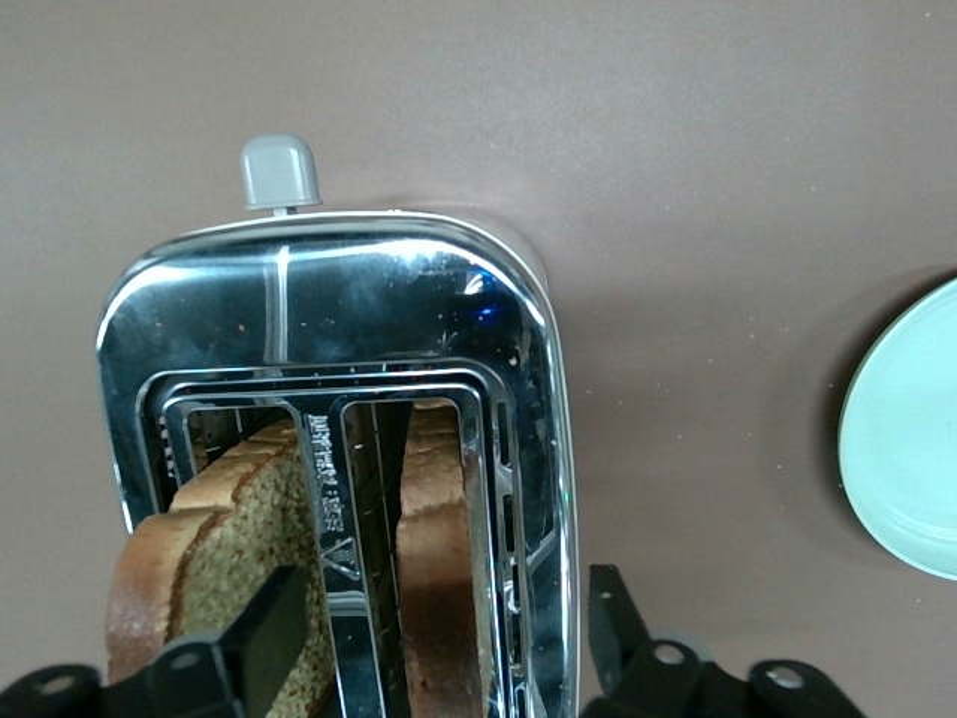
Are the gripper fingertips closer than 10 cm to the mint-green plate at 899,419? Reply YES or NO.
NO
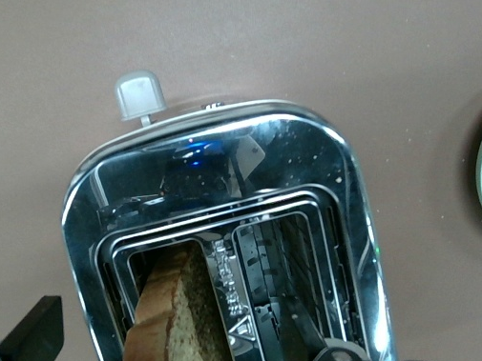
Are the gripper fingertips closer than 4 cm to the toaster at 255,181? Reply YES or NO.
NO
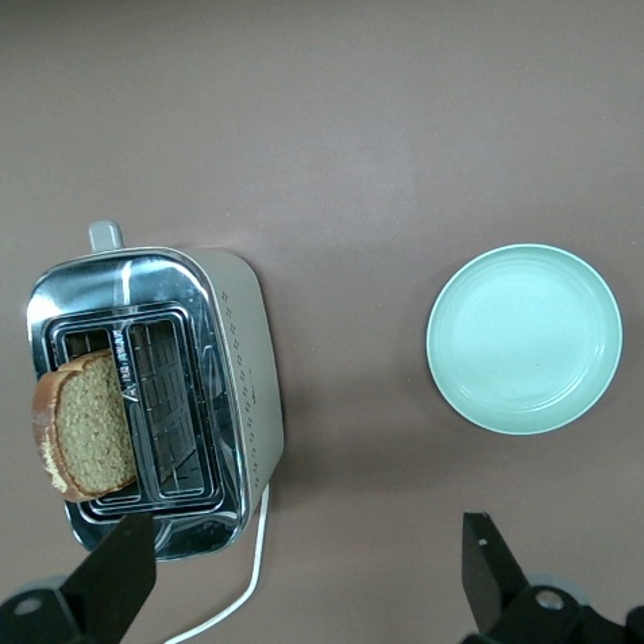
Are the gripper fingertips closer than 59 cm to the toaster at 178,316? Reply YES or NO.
YES
